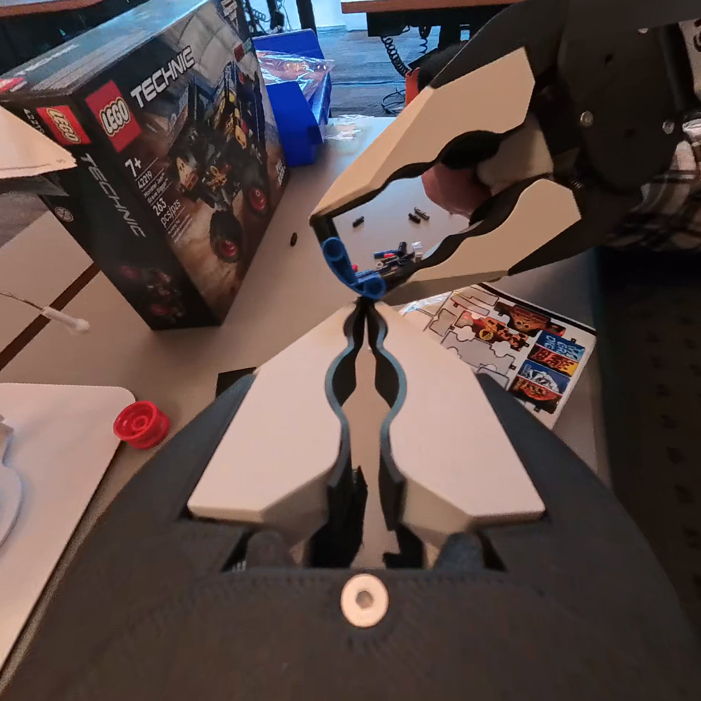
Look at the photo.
The distance from the camera to the surface at x=329, y=202 is 0.14m.
Judging by eye, the surface at x=86, y=110 is 0.21m from the camera.
From where the picture was taken, the surface at x=91, y=14 is about 1.68m away.
Looking through the camera, the surface at x=647, y=345 is about 0.25m away.
Looking through the camera, the surface at x=328, y=243 is about 0.13m away.
The z-distance from the camera to the surface at x=15, y=524 is 0.26m.
